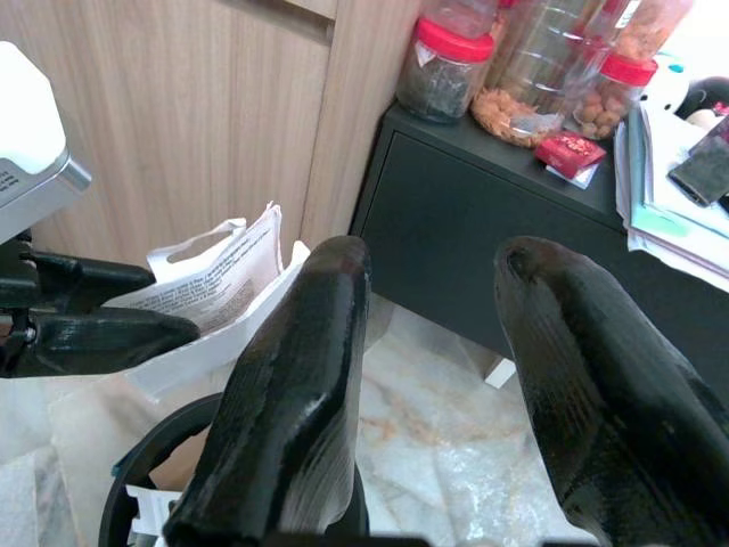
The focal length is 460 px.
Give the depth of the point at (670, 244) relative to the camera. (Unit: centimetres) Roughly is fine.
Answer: 48 centimetres
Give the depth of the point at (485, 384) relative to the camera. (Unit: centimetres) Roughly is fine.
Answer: 85 centimetres
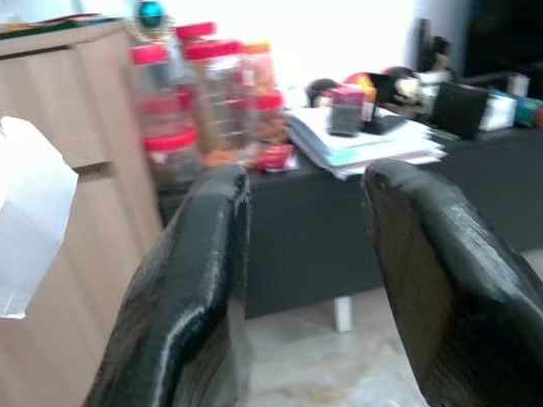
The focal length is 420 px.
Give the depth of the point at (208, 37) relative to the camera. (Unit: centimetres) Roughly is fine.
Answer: 78 centimetres
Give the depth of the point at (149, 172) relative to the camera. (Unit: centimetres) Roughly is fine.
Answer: 65 centimetres
